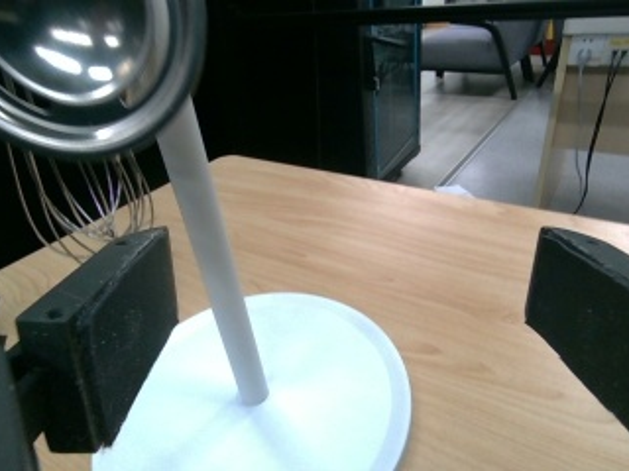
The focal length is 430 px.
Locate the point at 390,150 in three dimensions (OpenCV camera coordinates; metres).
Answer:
(0.347, -0.391, 1.942)

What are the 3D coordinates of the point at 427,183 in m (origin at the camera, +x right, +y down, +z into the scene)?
(0.544, -0.250, 2.036)

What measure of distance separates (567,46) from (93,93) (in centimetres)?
145.3

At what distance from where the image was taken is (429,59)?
288.1 cm

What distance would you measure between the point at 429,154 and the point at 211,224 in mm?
2277

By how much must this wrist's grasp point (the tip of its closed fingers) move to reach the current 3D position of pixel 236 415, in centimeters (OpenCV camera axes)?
(-6.3, 11.1, 16.8)

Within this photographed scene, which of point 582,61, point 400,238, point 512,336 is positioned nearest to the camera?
point 512,336

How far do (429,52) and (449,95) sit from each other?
51.3 cm

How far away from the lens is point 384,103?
1733 mm

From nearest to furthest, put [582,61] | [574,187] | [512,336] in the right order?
1. [512,336]
2. [582,61]
3. [574,187]

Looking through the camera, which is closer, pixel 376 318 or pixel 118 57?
pixel 118 57

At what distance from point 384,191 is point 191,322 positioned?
11.76 inches

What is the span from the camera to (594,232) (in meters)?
0.422

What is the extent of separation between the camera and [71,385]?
6.5 centimetres

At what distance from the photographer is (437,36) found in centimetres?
283.0

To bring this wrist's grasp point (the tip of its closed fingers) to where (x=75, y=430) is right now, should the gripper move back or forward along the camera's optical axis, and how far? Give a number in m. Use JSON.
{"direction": "back", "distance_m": 0.044}

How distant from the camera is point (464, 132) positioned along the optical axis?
99.74 inches

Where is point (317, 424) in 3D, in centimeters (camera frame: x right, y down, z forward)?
(0.2, 11.9, 26.7)

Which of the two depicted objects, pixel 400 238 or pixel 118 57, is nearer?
pixel 118 57

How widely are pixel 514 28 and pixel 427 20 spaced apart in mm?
2175

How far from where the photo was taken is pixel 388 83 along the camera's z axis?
1705 mm

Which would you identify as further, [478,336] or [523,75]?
[523,75]

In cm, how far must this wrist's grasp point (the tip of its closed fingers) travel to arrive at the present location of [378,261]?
31.3

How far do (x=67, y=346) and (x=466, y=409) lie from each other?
26.8 centimetres

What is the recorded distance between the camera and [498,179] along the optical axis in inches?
78.15

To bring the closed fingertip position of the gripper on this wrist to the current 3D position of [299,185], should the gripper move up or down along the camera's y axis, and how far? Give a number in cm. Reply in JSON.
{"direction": "up", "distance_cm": 7.6}

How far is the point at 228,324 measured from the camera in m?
0.247
